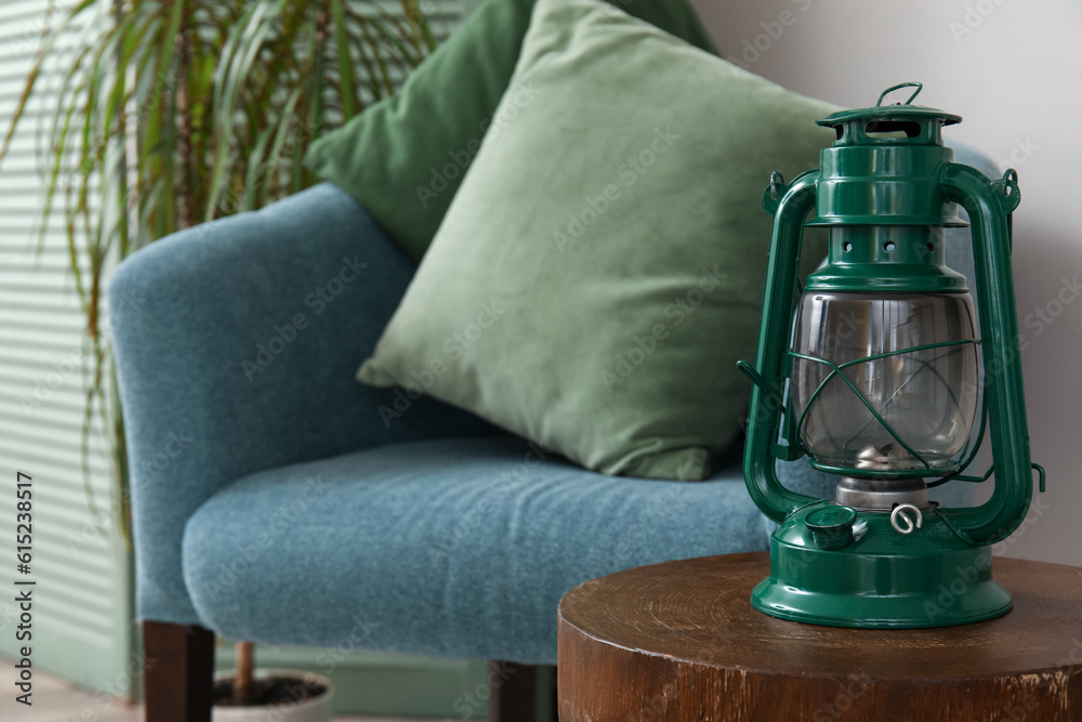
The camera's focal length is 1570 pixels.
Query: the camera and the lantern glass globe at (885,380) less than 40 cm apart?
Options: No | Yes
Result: No
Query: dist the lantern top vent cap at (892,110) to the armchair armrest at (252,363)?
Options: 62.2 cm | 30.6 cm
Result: 62.2 cm
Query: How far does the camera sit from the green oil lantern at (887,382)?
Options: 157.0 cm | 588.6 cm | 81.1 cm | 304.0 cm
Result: 81.1 cm
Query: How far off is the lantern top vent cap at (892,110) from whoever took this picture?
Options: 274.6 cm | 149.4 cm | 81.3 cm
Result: 81.3 cm
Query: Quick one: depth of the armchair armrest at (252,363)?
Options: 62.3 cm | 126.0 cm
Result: 126.0 cm
